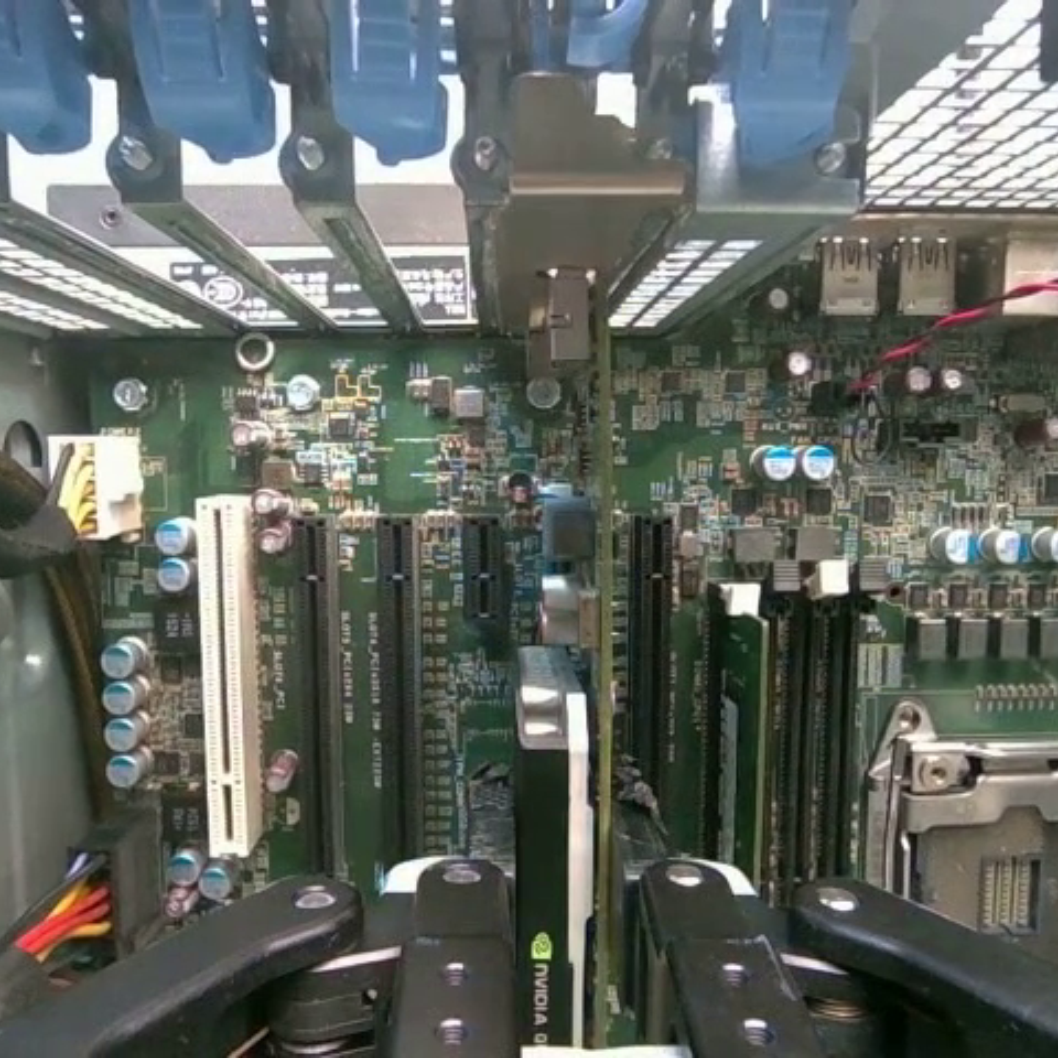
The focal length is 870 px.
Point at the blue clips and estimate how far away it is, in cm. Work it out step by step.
Location: (384, 78)
Opposite edges: (333, 83), (439, 79)
Size in pixels = √((439 − 333)² + (83 − 79)²) = 106 px
Real size ≈ 1.1 cm
Depth = focal length × real size / size in pixels = 870 × 1.1 / 106 = 9.0 cm
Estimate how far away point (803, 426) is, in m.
0.213
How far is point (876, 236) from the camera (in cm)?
18.9
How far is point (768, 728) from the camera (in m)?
0.196
